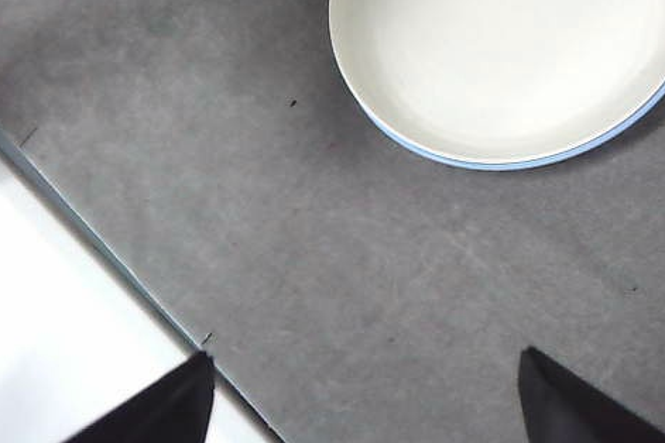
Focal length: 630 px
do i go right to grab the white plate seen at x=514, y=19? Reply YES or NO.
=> YES
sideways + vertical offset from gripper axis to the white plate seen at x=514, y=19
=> It's 88 millimetres to the right and 46 millimetres up.
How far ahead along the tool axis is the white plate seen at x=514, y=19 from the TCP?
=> About 286 millimetres along the axis.
